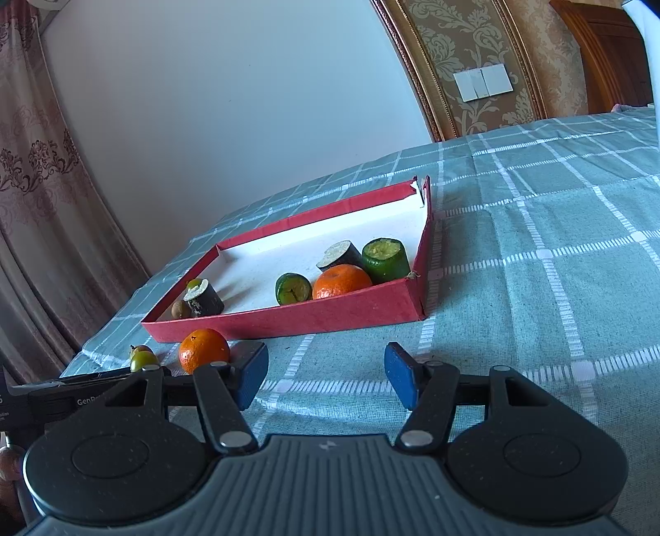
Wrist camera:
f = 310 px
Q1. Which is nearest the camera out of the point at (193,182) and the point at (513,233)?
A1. The point at (513,233)

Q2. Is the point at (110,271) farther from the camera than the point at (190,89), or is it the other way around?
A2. The point at (110,271)

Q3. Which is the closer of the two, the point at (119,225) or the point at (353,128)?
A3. The point at (353,128)

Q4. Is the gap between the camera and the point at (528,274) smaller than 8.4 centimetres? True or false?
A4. False

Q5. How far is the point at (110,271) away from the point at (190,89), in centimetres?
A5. 76.1 centimetres

